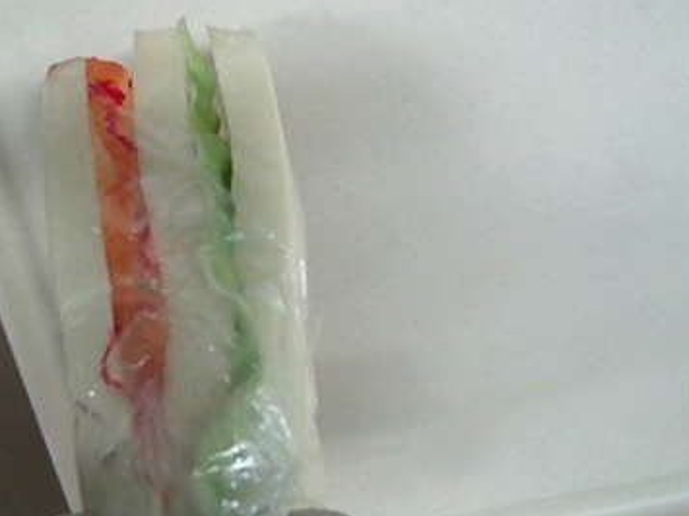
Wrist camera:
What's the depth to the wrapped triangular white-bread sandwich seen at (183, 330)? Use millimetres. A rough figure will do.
Roughly 131mm
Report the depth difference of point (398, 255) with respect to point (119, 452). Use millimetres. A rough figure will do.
Roughly 114mm
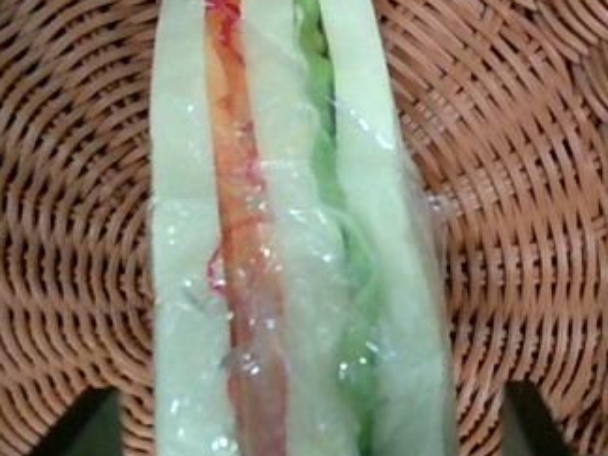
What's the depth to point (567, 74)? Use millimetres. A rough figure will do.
Roughly 186mm
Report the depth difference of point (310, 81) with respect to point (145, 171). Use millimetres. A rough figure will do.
Roughly -71mm
